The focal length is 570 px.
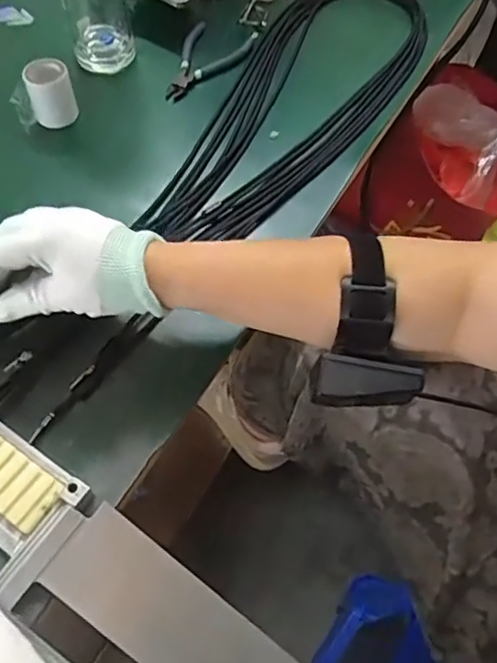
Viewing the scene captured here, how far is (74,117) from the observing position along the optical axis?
0.560 metres

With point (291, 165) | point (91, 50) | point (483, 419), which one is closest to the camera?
point (483, 419)

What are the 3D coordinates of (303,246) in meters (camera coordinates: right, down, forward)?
(0.037, -0.058, 0.380)

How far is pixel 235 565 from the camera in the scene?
1024 mm

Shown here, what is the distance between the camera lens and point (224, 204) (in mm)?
504

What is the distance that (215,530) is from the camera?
3.374ft

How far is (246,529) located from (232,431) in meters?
0.307

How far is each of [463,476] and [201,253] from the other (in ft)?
0.806

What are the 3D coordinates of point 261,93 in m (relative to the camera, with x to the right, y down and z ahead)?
(0.015, -0.276, 0.637)

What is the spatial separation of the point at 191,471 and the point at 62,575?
0.687 metres

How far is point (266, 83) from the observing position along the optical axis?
0.636m

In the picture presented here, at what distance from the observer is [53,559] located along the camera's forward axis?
1.143ft

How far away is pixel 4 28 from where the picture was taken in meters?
0.654

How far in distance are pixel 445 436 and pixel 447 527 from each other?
7.1 centimetres

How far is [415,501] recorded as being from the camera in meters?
0.437

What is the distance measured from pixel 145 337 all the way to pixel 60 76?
0.912 feet

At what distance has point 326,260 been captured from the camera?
37.5cm

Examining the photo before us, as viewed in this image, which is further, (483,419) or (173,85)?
(173,85)

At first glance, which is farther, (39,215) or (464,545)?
(464,545)

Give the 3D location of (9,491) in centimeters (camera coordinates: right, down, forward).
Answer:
(-15.2, 10.0, 37.2)

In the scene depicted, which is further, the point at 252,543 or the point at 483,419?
the point at 252,543

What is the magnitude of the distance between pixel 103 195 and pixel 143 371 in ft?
0.751

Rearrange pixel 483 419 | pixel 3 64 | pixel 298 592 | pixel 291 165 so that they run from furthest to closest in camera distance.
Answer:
1. pixel 298 592
2. pixel 3 64
3. pixel 291 165
4. pixel 483 419
